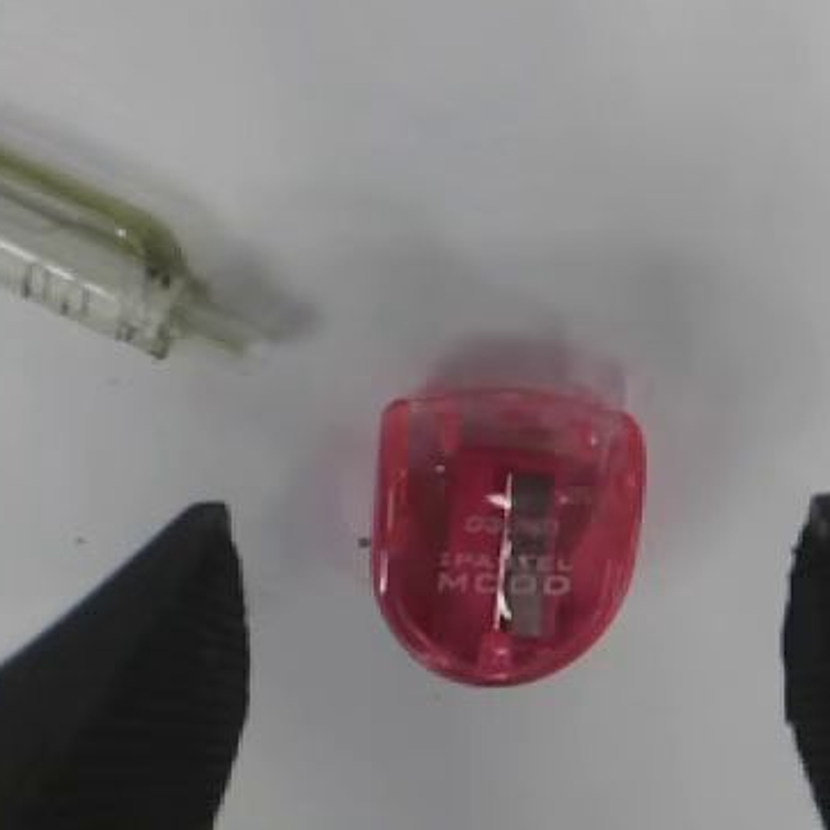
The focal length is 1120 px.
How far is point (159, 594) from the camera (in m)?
0.10
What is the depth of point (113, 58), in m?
0.15
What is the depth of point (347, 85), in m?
0.15
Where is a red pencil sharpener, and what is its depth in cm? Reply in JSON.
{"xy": [505, 539], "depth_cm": 15.1}
